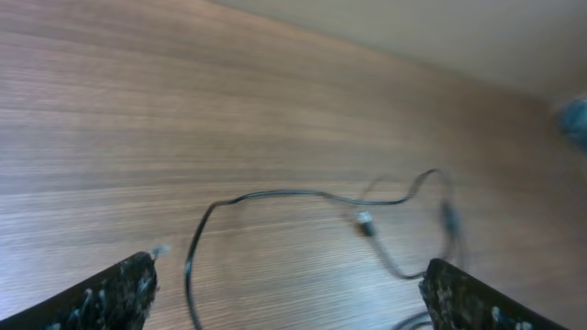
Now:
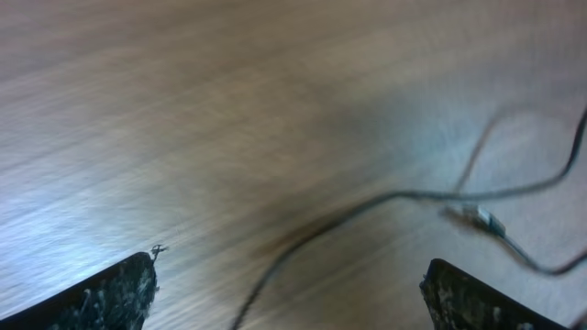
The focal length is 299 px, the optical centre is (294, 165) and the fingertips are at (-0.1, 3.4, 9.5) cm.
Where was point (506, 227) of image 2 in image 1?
[380, 235]
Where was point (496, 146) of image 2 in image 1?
[378, 192]
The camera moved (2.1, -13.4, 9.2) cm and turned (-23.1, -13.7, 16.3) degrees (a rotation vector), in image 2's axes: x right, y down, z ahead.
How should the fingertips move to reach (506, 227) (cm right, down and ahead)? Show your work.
Match in image 1: (380, 235)
Lens distortion: small
With the camera's turn undone = (380, 235) rotated by (23.1, 13.7, -16.3) degrees = (466, 73)
Disparity in y = 73 - 227 = -154 px
Pixels from centre = 73 - 165 = -92 px
Depth = (focal length * move down - pixels from centre * move ahead) / disparity = (299 * (-13.4) - (-92) * 9.2) / (-154) = (-4006.6 - (-846.4)) / (-154) = -3160.2 / (-154) = 20.5 cm
Right of the camera: about 14.8 cm
Down from the camera: about 4.3 cm
Offset = (right, down, depth) - fingertips = (14.8, 4.3, 20.5) - (-0.1, 3.4, 9.5) = (14.9, 0.9, 11.0) cm
Would closing now pinch that exact spot? no
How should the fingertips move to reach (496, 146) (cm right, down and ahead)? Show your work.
Match in image 1: (378, 192)
Lens distortion: small
With the camera's turn undone = (378, 192) rotated by (23.1, 13.7, -16.3) degrees = (458, 24)
Disparity in y = 24 - 146 = -122 px
Pixels from centre = 24 - 165 = -141 px
Depth = (focal length * move down - pixels from centre * move ahead) / disparity = (299 * (-13.4) - (-141) * 9.2) / (-122) = (-4006.6 - (-1297.2)) / (-122) = -2709.4 / (-122) = 22.2 cm
Right of the camera: about 15.3 cm
Down from the camera: about -1.5 cm
Offset = (right, down, depth) - fingertips = (15.3, -1.5, 22.2) - (-0.1, 3.4, 9.5) = (15.4, -4.9, 12.7) cm
Would closing now pinch that exact spot? no
